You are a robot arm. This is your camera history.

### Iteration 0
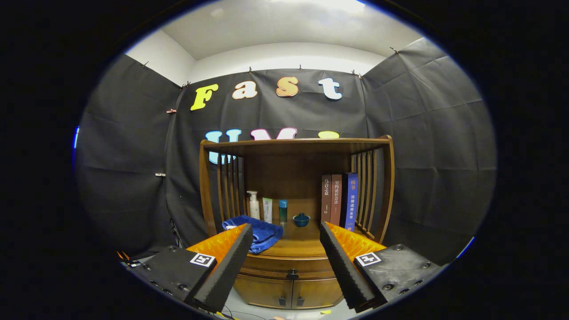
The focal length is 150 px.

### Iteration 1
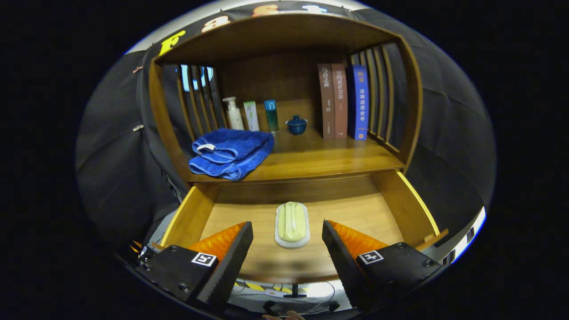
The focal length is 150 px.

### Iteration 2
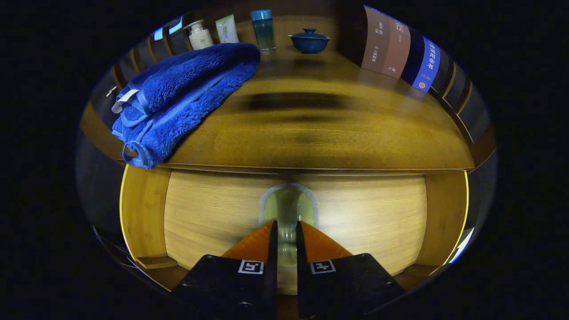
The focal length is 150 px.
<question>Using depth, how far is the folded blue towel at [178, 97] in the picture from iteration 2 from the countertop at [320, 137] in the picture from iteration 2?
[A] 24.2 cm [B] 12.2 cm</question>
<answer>B</answer>
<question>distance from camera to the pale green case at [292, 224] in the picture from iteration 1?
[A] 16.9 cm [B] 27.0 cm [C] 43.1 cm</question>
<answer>B</answer>
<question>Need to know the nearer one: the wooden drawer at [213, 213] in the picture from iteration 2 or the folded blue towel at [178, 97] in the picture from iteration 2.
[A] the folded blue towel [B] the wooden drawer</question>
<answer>A</answer>
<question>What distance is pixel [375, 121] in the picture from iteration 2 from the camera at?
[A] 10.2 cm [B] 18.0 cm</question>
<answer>A</answer>
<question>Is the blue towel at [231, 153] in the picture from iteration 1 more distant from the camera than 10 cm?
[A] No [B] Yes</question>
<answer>B</answer>
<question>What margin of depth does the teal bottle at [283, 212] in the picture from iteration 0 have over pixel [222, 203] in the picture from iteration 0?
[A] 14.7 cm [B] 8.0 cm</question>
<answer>A</answer>
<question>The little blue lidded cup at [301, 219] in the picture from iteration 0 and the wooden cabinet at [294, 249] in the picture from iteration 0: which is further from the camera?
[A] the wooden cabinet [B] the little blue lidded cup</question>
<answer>B</answer>
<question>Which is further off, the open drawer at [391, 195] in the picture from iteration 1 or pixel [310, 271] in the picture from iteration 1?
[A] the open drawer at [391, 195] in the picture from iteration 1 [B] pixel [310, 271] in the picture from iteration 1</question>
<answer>A</answer>
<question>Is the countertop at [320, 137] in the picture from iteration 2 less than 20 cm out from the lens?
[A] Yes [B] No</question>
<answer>A</answer>
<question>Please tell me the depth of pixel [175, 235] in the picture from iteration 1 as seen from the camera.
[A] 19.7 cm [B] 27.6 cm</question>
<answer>A</answer>
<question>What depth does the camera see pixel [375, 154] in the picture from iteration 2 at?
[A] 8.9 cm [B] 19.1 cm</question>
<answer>A</answer>
